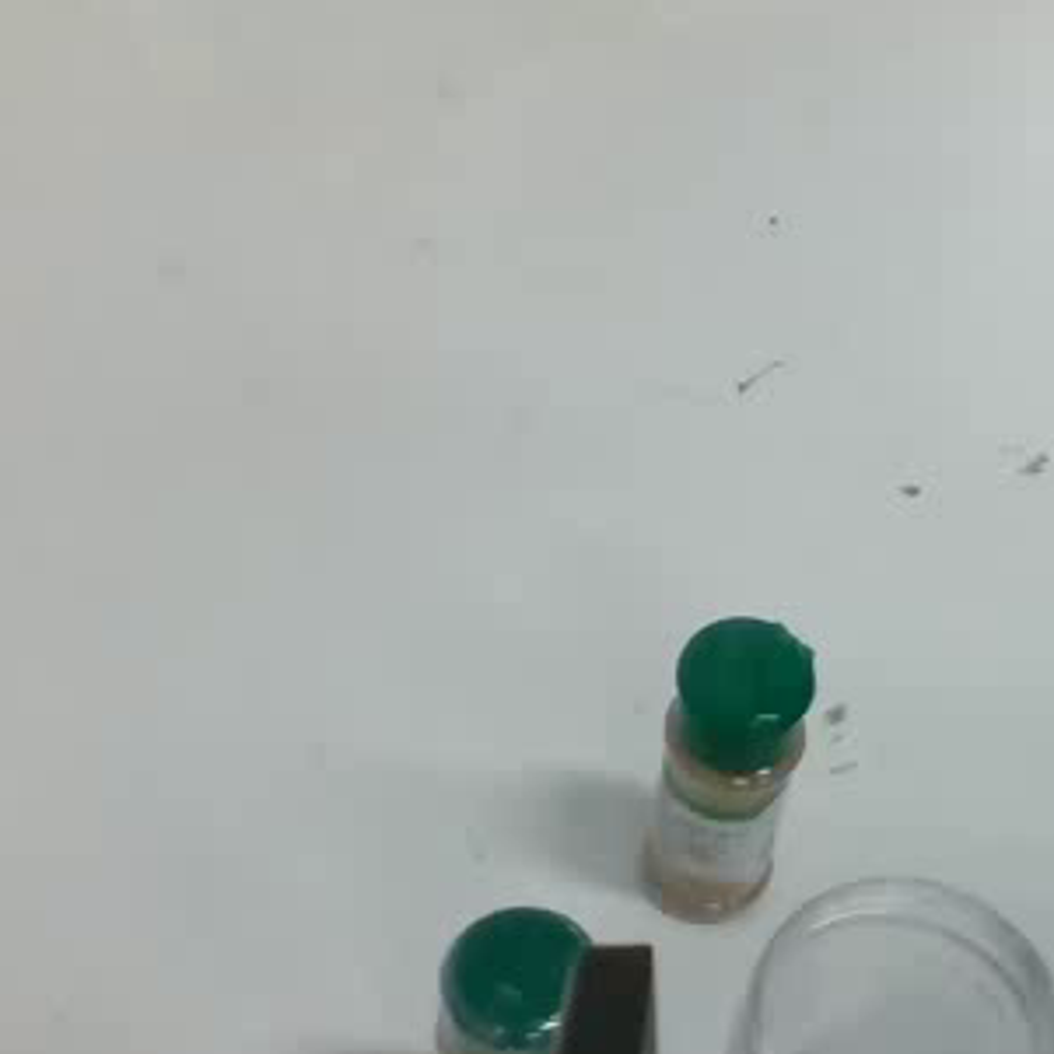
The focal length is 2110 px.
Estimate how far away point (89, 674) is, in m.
0.629
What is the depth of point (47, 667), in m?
0.629
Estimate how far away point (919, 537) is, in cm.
70.0
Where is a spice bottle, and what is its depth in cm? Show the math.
Position in the image: (740, 709)
Edges: (666, 759), (786, 781)
Apparent size = √((786 - 666)² + (781 - 759)²) = 122 px
Physical size ≈ 3.2 cm
Distance from the camera = focal length × physical size / apparent size = 2110 × 3.2 / 122 = 55.3 cm
